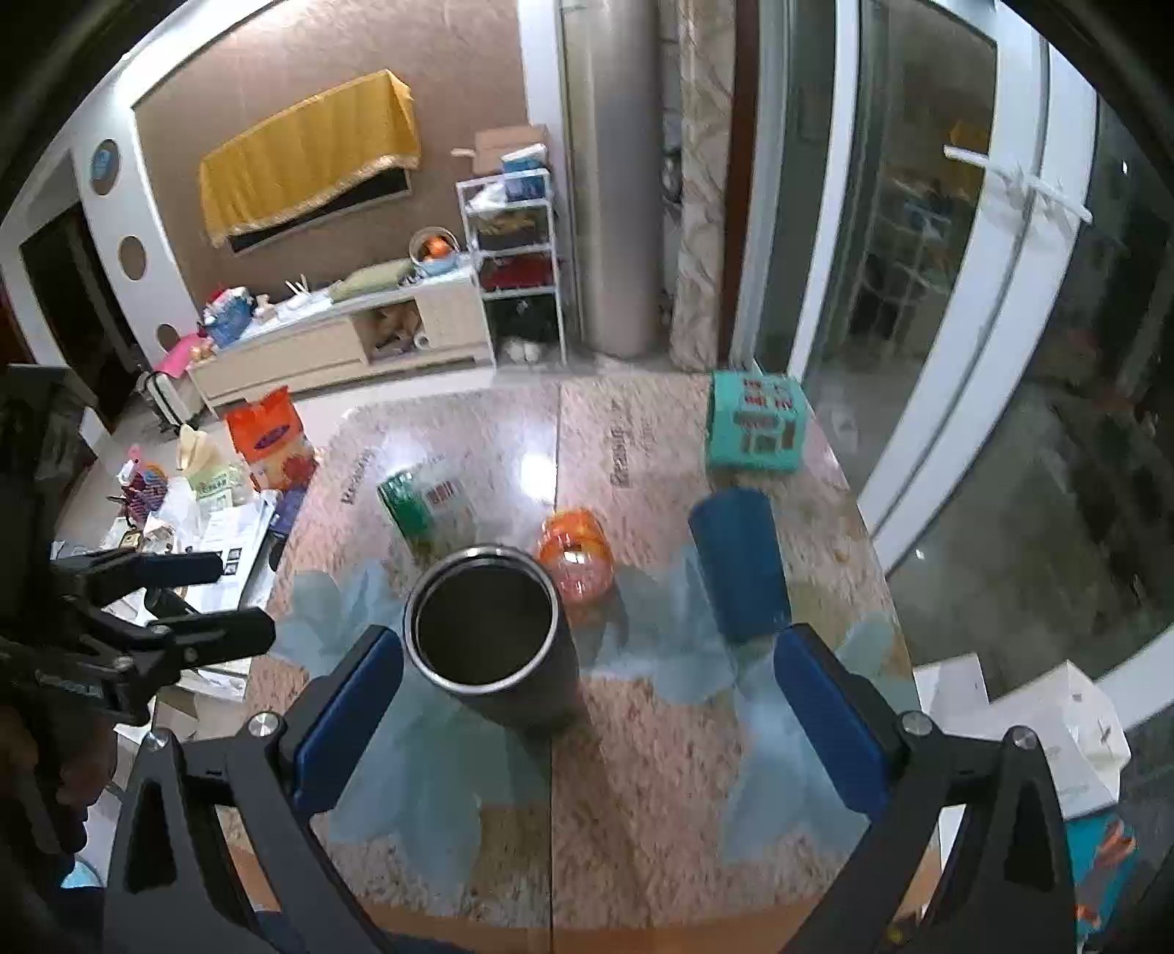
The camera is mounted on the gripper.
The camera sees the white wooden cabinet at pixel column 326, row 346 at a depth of 170.0 centimetres.
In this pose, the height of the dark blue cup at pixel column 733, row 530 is 6.8 centimetres.
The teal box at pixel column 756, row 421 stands 9.8 centimetres high.
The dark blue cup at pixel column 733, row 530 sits 33.3 centimetres from the camera.
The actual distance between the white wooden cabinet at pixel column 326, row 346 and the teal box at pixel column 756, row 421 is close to 197.8 centimetres.
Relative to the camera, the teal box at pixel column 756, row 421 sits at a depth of 38.4 centimetres.
